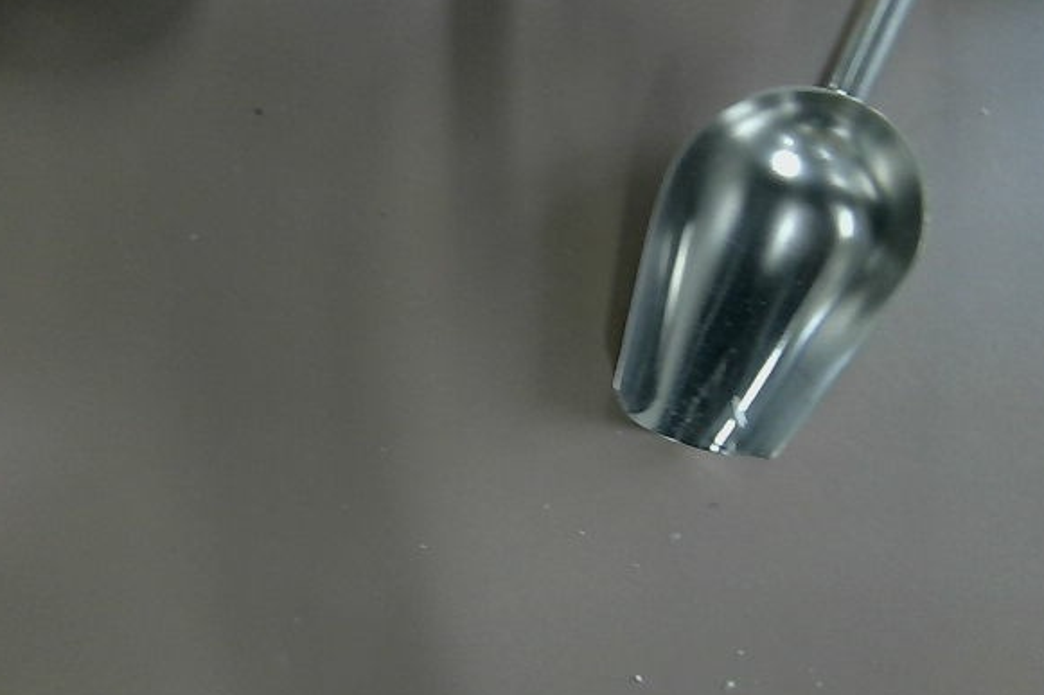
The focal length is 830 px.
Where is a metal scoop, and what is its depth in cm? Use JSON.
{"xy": [789, 211], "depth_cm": 31.8}
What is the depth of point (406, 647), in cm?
35.0
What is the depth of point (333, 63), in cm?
33.9
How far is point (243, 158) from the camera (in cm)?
33.9
